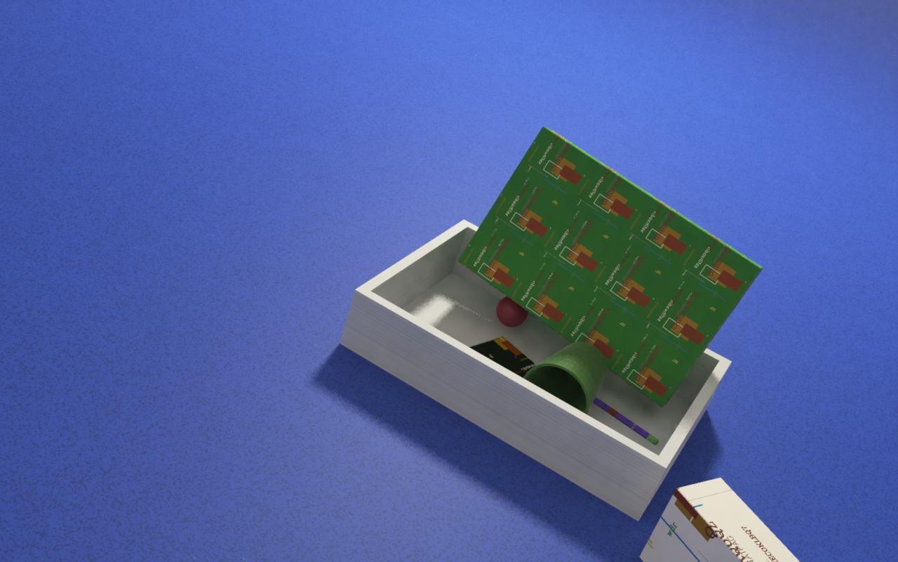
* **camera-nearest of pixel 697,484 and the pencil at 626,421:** pixel 697,484
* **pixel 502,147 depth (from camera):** 70.0 inches
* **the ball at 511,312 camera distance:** 50.2 inches
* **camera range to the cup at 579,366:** 44.5 inches
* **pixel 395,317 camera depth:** 44.3 inches
